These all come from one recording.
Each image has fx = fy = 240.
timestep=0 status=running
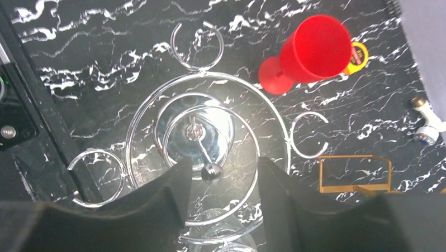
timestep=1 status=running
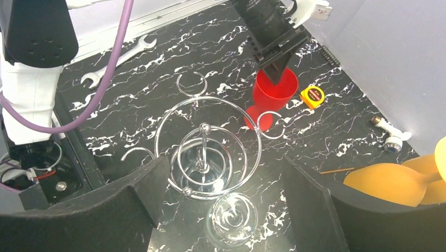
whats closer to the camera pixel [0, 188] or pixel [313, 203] pixel [313, 203]
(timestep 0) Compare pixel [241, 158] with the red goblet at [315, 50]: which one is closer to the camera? the red goblet at [315, 50]
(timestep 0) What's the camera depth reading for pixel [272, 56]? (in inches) 18.6 inches
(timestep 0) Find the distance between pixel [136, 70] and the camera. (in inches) 17.0 inches
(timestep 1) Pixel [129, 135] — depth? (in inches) 22.6 inches
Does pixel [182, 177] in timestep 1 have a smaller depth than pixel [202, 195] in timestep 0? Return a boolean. false
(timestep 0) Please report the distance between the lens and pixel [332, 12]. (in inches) 19.5 inches
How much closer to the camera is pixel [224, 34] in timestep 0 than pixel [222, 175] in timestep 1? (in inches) 4.0 inches
